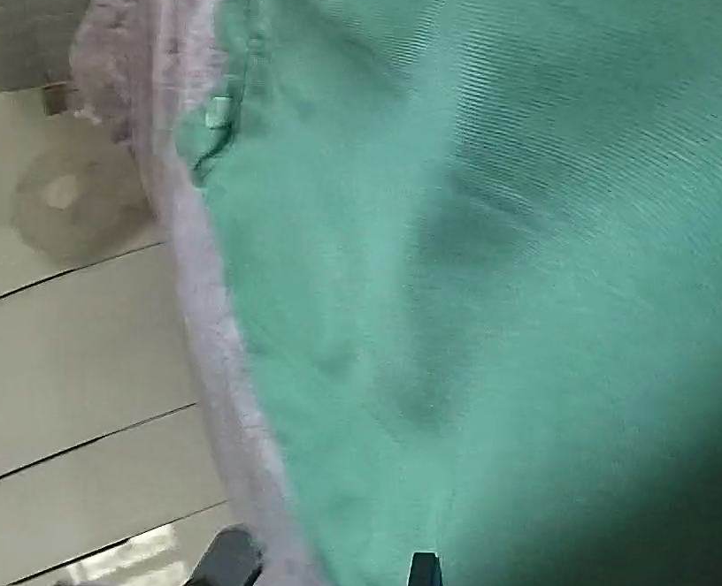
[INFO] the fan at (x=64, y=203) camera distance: 6.7 feet
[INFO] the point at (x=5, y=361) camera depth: 6.1 feet
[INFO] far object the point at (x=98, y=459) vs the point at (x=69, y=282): the point at (x=69, y=282)
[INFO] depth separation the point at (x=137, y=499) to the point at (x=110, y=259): 1.4 feet
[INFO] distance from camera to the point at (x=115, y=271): 7.2 feet
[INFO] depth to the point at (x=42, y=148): 6.4 feet
